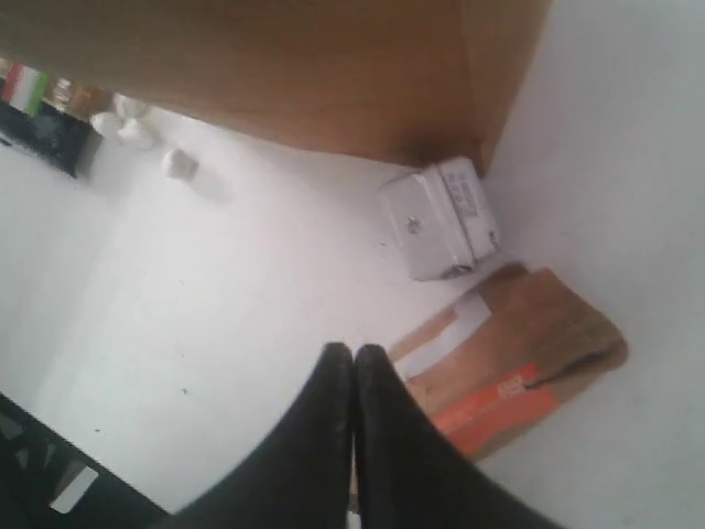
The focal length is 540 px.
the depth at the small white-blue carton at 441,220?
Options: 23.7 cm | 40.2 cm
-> 23.7 cm
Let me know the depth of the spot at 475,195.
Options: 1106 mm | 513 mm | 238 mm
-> 238 mm
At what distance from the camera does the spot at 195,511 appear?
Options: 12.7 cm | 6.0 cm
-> 6.0 cm
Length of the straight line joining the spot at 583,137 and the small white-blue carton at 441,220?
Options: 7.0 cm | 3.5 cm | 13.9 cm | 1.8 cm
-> 13.9 cm
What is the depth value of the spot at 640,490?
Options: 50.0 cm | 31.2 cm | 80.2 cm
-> 31.2 cm
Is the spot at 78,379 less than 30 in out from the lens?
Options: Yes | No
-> Yes
